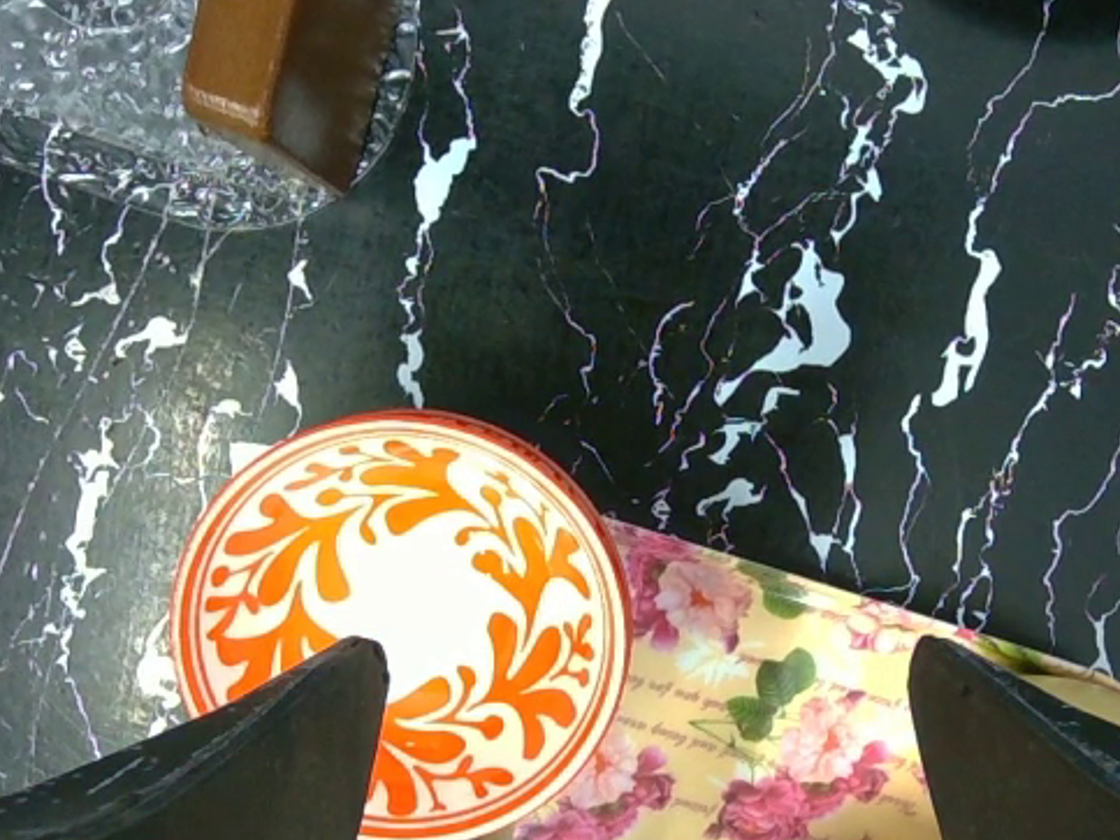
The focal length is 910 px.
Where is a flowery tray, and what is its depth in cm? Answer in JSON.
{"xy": [757, 750], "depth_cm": 32.0}
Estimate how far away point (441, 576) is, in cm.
27.4
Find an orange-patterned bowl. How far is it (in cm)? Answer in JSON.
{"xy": [423, 534], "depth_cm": 26.9}
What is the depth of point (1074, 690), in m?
0.284
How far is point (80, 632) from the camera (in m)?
0.297
